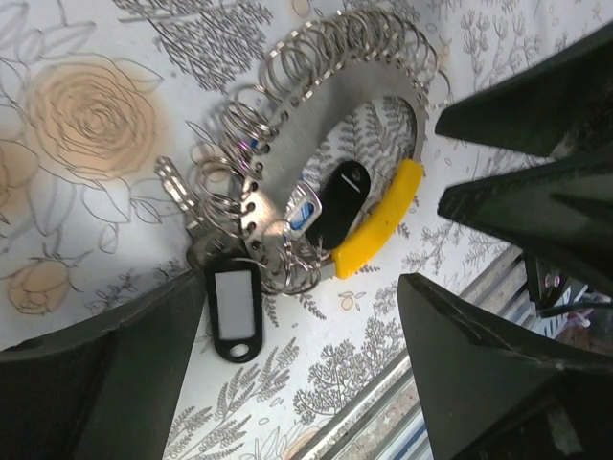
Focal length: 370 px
How far off is pixel 350,148 from whoever took this picture, in mm?
Answer: 187
Guess how far pixel 100,327 is from the lens. (in mm)
Answer: 87
Between pixel 41,99 and pixel 77,337, which is further from where the shot was taken?
Answer: pixel 41,99
From where this photo was taken, how far away is pixel 50,326, in mm?
Answer: 125
Range to pixel 580,216, in mm?
Answer: 121
Please tell me the depth of pixel 242,269 as seen from the camera. (in mm)
Answer: 158
distance from pixel 77,337 to pixel 242,269, in mm?
Answer: 81
